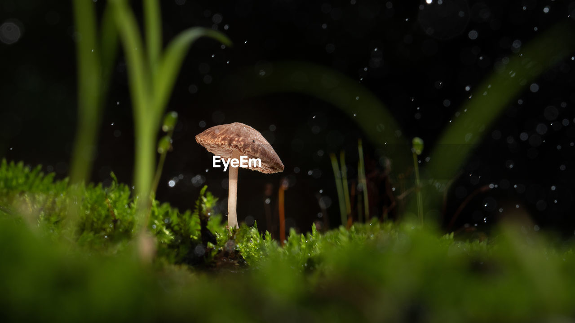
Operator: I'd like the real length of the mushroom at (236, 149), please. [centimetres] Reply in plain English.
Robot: Taking its longest dimension, the mushroom at (236, 149) measures about 2.9 centimetres.
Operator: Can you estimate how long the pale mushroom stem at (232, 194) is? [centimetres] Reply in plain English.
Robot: Lengthwise, the pale mushroom stem at (232, 194) comes in at around 2.3 centimetres.
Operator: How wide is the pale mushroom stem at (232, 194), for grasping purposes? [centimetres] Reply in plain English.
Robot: In reality, the pale mushroom stem at (232, 194) is 0.3 centimetres wide.
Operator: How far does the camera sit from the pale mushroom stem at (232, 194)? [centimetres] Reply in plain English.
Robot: The pale mushroom stem at (232, 194) lies at roughly 12.2 centimetres from the camera.
